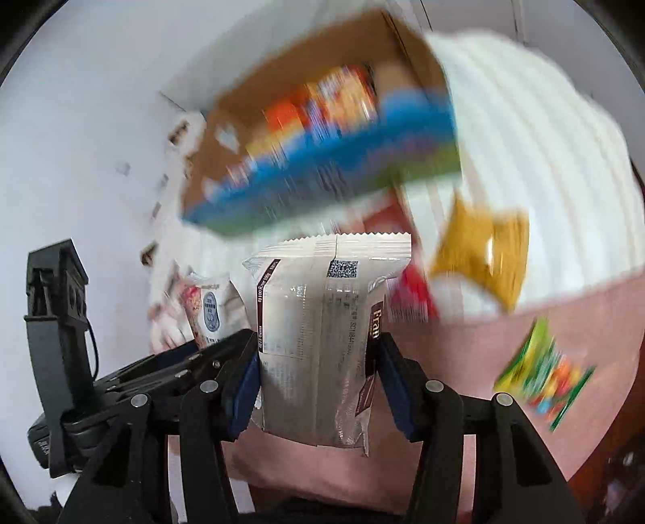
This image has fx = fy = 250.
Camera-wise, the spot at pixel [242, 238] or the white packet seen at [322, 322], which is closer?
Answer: the white packet seen at [322, 322]
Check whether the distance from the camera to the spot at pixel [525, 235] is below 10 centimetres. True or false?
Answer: false
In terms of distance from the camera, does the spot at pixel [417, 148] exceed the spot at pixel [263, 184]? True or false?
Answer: false
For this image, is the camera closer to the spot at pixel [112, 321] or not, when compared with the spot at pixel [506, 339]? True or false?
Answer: false
